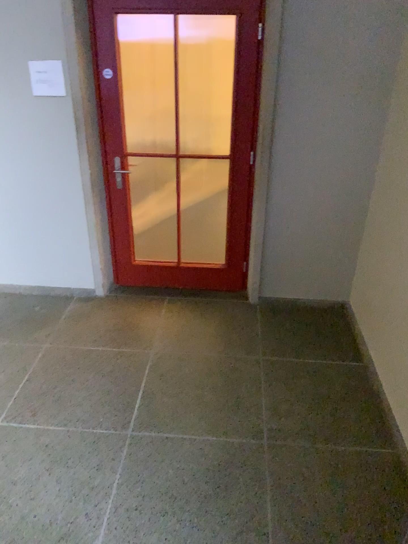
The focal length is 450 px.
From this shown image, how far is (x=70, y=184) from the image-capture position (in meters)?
3.19

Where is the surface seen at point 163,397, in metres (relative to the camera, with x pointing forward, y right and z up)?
(2.65, -0.23, -0.77)

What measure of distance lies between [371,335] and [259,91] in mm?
1686

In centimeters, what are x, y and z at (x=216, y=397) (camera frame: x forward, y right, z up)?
(265, 8, -77)

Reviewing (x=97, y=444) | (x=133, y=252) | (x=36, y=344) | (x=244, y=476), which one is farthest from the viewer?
(x=133, y=252)

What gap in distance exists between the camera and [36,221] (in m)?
3.36

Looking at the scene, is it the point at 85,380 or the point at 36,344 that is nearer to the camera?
the point at 85,380

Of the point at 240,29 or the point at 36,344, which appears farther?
the point at 36,344

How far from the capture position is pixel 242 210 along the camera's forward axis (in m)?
3.37

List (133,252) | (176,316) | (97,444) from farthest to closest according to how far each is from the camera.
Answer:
(133,252) → (176,316) → (97,444)

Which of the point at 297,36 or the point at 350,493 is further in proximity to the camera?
the point at 297,36

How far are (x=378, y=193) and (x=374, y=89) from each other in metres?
0.64

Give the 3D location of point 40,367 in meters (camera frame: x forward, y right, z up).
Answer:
(2.85, -1.03, -0.64)

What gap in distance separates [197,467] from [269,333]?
1211 millimetres

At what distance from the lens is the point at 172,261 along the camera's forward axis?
142 inches

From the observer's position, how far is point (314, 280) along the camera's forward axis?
340 cm

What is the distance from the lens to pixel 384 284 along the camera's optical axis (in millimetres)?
2621

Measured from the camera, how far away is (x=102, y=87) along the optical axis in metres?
3.01

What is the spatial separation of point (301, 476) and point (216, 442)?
453 mm

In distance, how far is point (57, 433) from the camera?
7.86 feet

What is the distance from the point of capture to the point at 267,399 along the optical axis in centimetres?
263

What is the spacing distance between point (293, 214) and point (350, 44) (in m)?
1.10

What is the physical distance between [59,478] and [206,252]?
76.1 inches
